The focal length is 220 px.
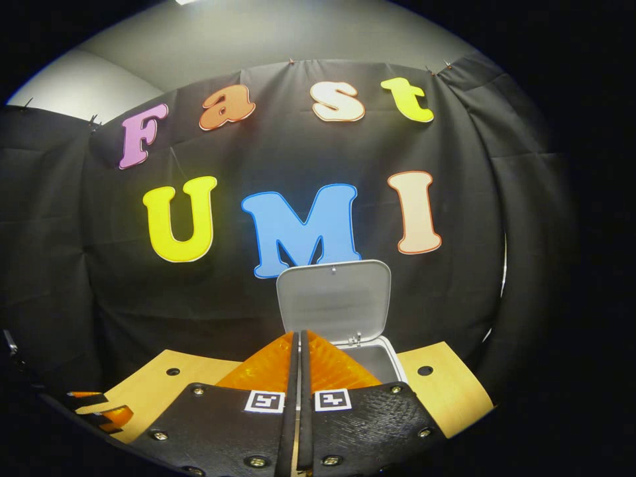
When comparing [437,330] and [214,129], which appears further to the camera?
[437,330]

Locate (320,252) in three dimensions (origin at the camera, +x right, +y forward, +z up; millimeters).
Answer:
(9, 627, -46)

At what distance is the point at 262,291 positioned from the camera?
63.0cm

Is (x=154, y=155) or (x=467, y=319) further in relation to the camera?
(x=467, y=319)

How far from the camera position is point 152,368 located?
44.3 centimetres

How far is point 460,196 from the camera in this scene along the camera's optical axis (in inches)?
24.83

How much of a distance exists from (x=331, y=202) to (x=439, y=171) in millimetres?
423

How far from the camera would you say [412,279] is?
2.110 feet

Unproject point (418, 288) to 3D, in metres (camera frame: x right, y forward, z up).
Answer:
(0.345, 0.644, -0.189)

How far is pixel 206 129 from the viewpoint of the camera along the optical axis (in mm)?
574

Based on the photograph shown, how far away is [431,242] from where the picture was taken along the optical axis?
63.8 cm

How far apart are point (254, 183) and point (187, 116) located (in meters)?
0.463

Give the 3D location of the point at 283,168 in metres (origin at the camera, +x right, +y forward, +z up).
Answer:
(-0.100, 0.606, 0.242)

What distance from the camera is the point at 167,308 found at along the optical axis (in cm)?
61.3

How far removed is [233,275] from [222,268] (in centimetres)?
4.4

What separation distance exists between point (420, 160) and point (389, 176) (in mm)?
150

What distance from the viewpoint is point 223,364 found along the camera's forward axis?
57.2 cm

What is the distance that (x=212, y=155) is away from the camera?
0.584 metres

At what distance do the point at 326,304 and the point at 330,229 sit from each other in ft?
1.032

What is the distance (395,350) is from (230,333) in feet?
2.006

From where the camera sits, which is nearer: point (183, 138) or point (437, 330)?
point (183, 138)
